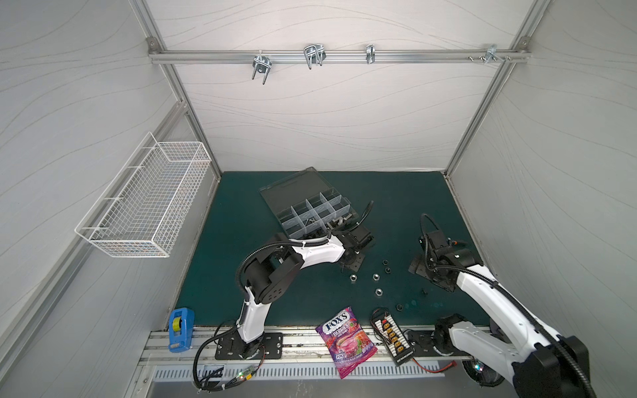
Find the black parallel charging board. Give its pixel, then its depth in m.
(385, 325), 0.770 m
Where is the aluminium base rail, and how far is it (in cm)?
(463, 340), 61.1 cm
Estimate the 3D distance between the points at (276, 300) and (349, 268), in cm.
36.2
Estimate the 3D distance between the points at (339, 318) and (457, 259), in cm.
41.5
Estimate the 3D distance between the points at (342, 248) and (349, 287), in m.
0.291
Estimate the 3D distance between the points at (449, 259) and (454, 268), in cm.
2.2
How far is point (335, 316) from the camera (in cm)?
78.9
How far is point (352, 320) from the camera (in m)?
0.779
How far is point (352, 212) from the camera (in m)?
1.055
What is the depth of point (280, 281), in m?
0.491
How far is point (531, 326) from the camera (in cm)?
43.8
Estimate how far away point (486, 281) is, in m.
0.514
